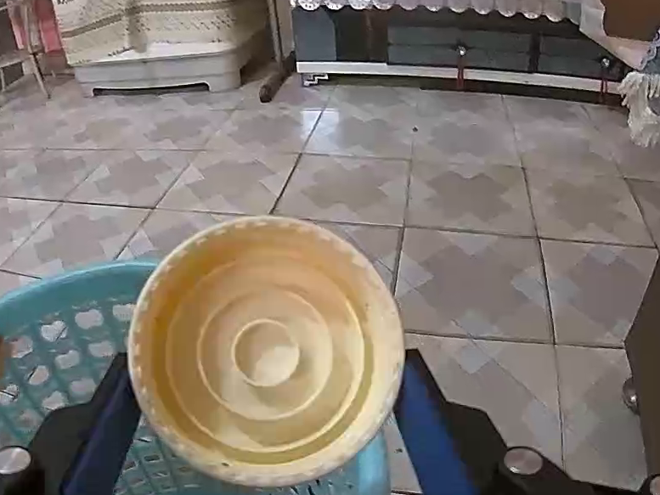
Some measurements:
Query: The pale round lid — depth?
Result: 12.4 cm.
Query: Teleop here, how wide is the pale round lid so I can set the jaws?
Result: 6.1 cm
